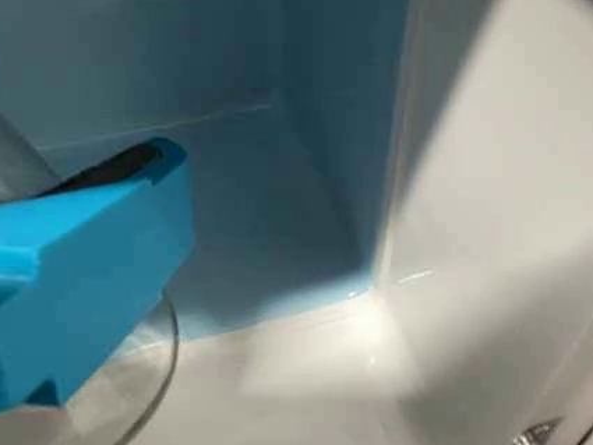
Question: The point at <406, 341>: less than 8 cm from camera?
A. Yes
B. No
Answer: B. No

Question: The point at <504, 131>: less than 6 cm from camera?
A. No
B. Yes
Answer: A. No

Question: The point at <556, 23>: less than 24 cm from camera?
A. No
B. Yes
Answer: B. Yes

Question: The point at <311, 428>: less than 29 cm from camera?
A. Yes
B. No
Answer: A. Yes

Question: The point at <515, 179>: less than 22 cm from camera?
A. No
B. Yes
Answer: B. Yes

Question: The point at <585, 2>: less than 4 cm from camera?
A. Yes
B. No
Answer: B. No

